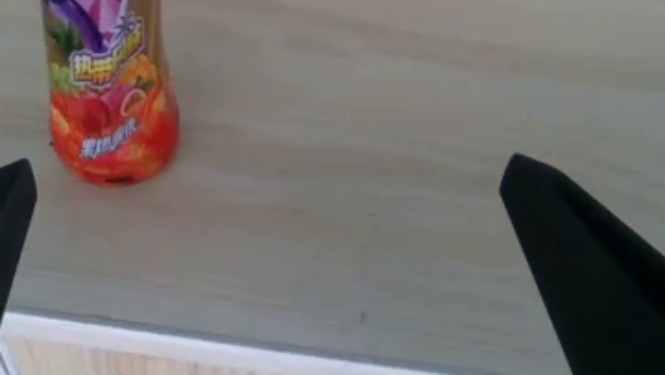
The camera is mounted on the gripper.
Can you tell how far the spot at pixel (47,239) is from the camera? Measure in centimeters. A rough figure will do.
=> roughly 27 cm
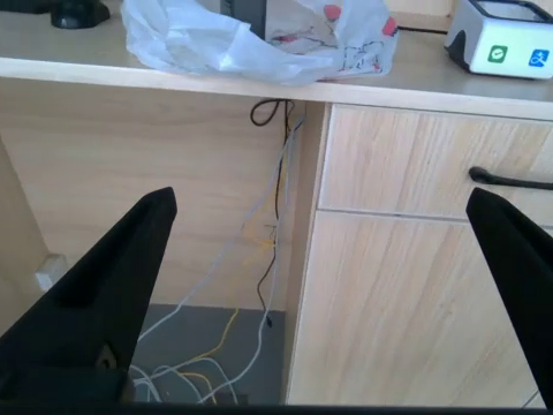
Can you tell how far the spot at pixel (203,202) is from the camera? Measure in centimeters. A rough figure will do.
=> roughly 102 cm
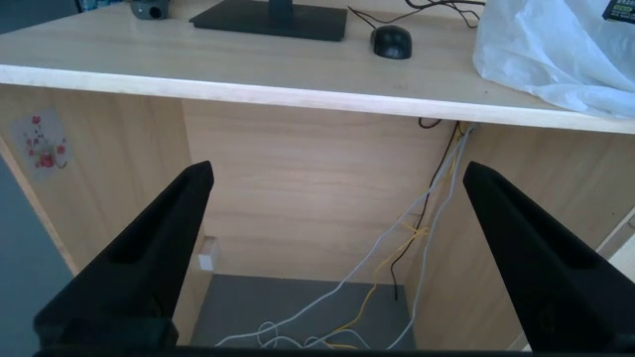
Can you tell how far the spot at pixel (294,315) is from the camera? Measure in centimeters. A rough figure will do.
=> roughly 112 cm
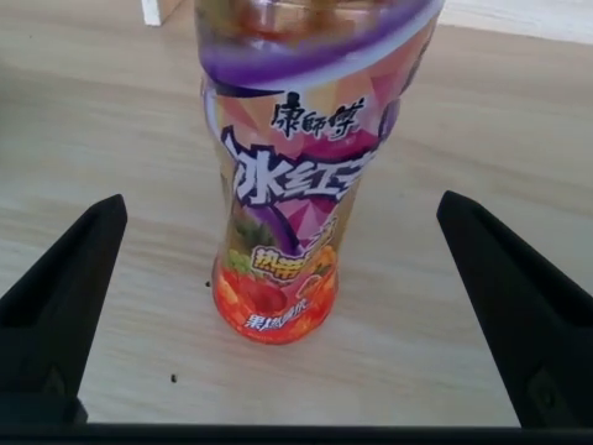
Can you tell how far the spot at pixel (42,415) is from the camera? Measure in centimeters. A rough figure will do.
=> roughly 6 cm
